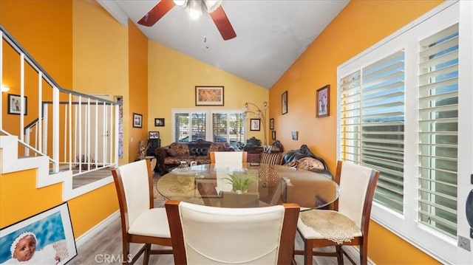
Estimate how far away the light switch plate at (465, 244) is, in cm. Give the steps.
Edge pixels: (458, 235), (470, 251)
Real size ≈ 8.1 cm
Apparent size = √((470 - 458)² + (251 - 235)²) = 20 px
Focal length ≈ 200 px
Distance from the camera = focal length × real size / apparent size = 200 × 8.1 / 20 = 81.0 cm
